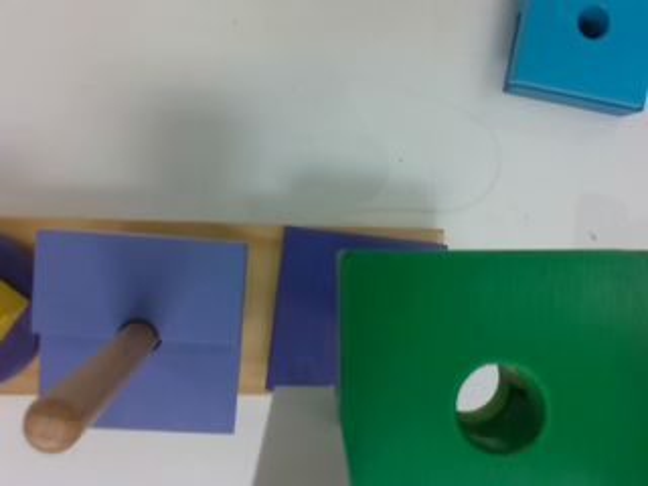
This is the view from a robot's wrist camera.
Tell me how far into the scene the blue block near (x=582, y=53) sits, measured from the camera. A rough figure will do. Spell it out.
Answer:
Thirty-one centimetres
